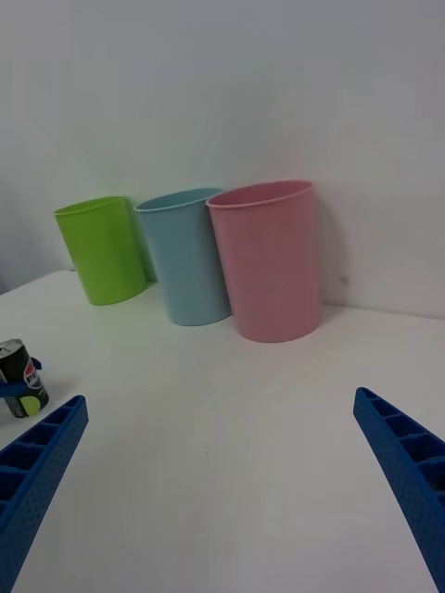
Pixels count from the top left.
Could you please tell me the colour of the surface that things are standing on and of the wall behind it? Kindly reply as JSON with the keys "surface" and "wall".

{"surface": "white", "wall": "white"}

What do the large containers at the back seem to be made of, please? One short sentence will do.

They seem to be made of plastic.

Guess how far pixel [332, 489] is from the lens.

around 33.6 cm

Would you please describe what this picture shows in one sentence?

Three bins, one green, one light blue and one pink, stand in a row by a plain wall, with a dark Pepsi can at the left and the blue fingers of a gripper in the foreground.

I want the one farther from the camera, the can seen at [19, 372] or pixel [425, 72].

the can seen at [19, 372]

